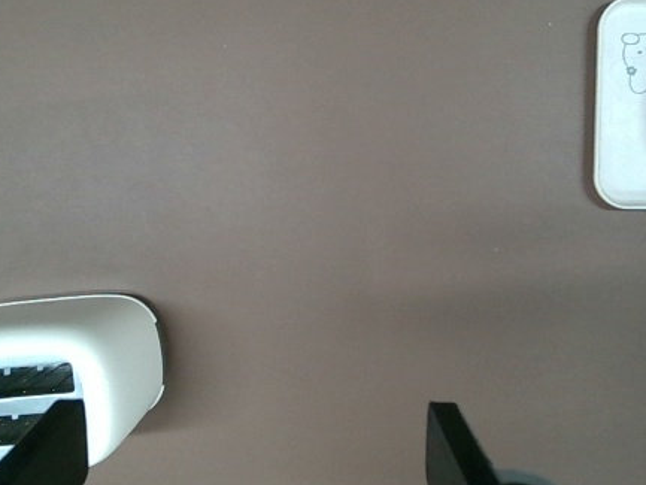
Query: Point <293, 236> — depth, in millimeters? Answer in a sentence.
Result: From where the picture was taken, point <293, 236> is about 624 mm away.
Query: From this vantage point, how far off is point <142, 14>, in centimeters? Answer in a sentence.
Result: The estimated depth of point <142, 14> from the camera is 60.3 cm.
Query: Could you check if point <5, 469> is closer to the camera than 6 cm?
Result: no
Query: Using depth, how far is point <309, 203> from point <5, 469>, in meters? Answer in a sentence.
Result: The distance separating point <309, 203> and point <5, 469> is roughly 0.517 m.
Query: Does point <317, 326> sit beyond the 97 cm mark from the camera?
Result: no
